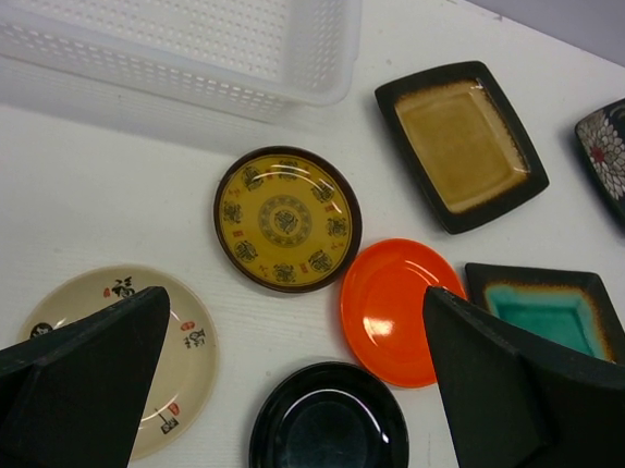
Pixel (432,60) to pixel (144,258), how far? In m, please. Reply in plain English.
The distance is about 0.433 m.
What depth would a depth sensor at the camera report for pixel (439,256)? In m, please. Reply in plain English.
It's about 0.453 m away.
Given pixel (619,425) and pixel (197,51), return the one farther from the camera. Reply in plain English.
That would be pixel (197,51).
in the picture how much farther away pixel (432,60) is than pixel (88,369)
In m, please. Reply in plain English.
By about 0.461 m.
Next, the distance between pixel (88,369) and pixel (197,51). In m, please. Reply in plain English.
Roughly 0.417 m.
